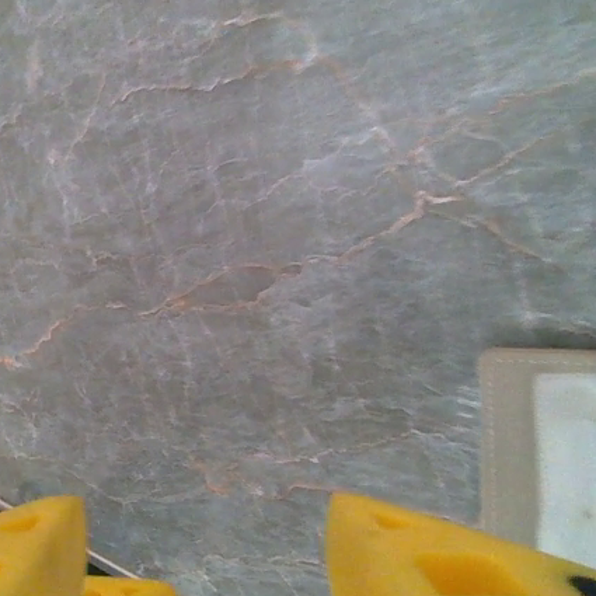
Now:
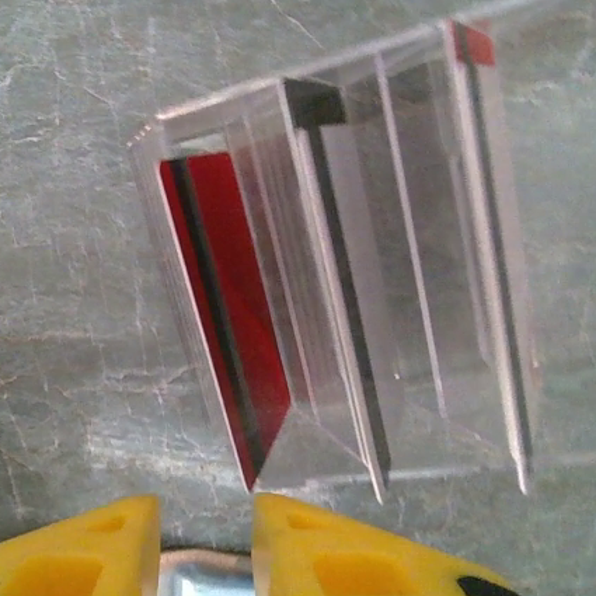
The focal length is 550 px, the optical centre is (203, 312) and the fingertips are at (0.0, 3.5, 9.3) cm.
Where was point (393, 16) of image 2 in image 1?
out of view
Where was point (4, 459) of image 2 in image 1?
[510, 252]
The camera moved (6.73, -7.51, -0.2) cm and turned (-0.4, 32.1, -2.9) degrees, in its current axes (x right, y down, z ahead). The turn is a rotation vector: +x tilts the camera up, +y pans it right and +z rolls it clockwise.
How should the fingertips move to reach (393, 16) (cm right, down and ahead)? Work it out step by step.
In image 1: out of view, so can't triangulate
Estimated depth ≈ 15.9 cm
Right of the camera ≈ 5.6 cm
Down from the camera ≈ -8.7 cm
Offset = (right, down, depth) - fingertips = (5.6, -8.7, 15.9) - (0.0, 3.5, 9.3) = (5.6, -12.2, 6.6) cm
If I closed now, would that point be between the fingertips? no
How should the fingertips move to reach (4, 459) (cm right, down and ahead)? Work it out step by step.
In image 1: (510, 252)
Lens distortion: small
With the camera's turn undone = (510, 252) rotated by (0.4, -32.1, 2.9) degrees = (177, 262)
Parallax in y = 262 - 459 = -197 px
Pixels from centre = 262 - 312 = -50 px
Depth = (focal length · move down - pixels from centre · move ahead) / parallax = (550 · (-7.51) - (-50) · (-0.2)) / (-197) = (-4130.5 - 10) / (-197) = -4140.5 / (-197) = 21.0 cm
Right of the camera = (x - centre x) · depth / focal length = (4 - 203) · 21.0 / 550 = -7.6 cm
Down from the camera = (y - centre y) · depth / focal length = (459 - 312) · 21.0 / 550 = 5.6 cm
Offset = (right, down, depth) - fingertips = (-7.6, 5.6, 21.0) - (0.0, 3.5, 9.3) = (-7.6, 2.1, 11.7) cm
If I closed now, would that point be between the fingertips? no
